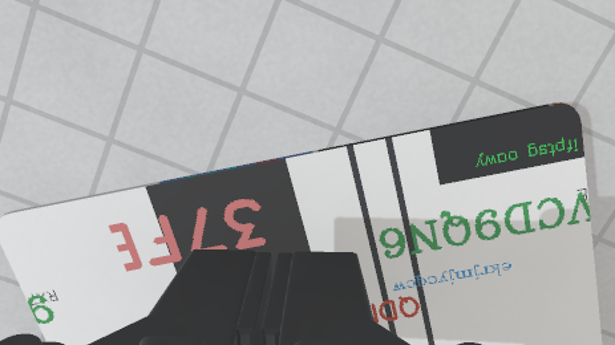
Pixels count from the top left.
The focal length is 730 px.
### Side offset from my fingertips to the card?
17 mm right or so.

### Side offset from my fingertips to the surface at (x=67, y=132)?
29 mm left or so.

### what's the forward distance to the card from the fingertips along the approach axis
Around 10 mm forward.

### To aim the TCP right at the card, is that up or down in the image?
Direction: up.

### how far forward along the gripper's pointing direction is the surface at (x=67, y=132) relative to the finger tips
11 mm forward.

